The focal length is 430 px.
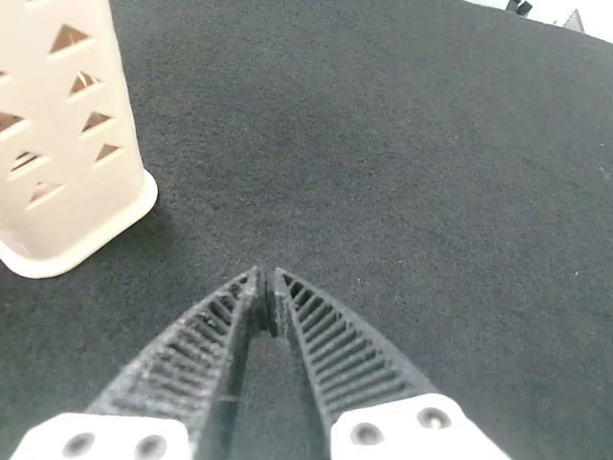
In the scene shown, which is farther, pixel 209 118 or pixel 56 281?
pixel 209 118

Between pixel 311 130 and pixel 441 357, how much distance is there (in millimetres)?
138

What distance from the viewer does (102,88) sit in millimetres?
150

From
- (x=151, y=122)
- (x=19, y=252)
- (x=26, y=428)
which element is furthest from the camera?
(x=151, y=122)

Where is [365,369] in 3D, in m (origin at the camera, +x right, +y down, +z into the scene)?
(0.013, 0.031, 0.092)

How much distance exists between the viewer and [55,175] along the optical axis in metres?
0.157

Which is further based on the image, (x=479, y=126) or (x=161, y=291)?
(x=479, y=126)

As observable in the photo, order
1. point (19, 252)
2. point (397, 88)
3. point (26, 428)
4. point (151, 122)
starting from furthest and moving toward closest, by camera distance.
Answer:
point (397, 88)
point (151, 122)
point (19, 252)
point (26, 428)

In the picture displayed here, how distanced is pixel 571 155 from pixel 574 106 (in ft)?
0.162

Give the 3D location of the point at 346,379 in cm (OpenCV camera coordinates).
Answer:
(0.9, 3.2, 9.0)

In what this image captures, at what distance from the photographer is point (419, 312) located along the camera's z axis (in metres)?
0.194

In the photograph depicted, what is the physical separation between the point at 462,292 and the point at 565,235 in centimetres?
7.3

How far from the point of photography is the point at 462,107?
10.85 inches

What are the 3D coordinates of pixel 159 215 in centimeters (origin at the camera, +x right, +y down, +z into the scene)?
(-6.7, -0.4, 20.6)

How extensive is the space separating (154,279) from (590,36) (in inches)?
14.62

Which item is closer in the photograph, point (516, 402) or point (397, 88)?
point (516, 402)

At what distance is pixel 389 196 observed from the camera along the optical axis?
229 millimetres

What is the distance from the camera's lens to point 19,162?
0.466ft

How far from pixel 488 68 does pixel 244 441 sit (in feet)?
0.914

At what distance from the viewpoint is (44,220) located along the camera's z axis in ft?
0.546

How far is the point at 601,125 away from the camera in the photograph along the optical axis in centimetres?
28.2

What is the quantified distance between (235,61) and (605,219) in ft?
0.767

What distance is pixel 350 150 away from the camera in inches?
9.61
